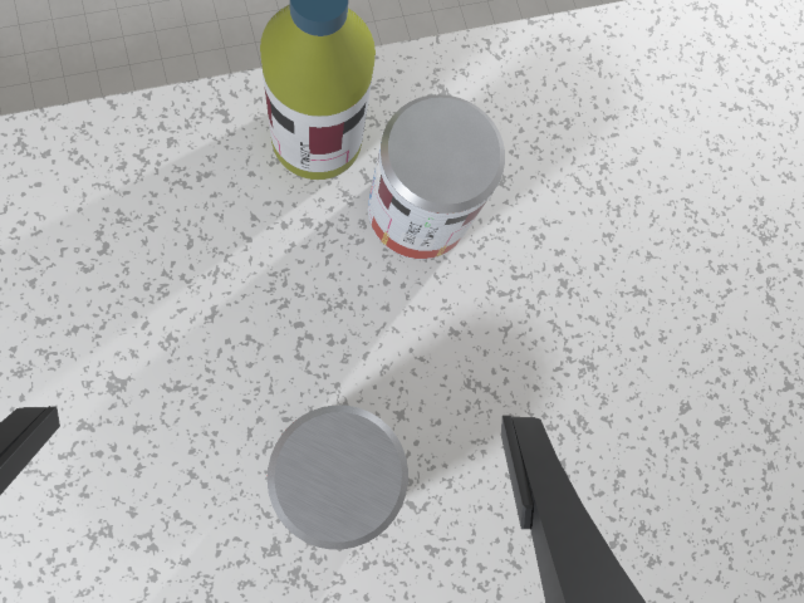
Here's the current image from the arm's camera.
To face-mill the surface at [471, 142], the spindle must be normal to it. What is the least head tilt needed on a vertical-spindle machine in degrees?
0
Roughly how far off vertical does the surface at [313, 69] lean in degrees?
30
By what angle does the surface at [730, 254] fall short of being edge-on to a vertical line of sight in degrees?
90
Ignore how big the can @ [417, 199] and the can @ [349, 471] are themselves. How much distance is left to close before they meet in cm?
12
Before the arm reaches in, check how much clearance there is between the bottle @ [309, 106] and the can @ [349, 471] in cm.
17
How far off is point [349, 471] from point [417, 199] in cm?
16
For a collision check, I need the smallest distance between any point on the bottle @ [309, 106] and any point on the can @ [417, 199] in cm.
2
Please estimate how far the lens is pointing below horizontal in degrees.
76
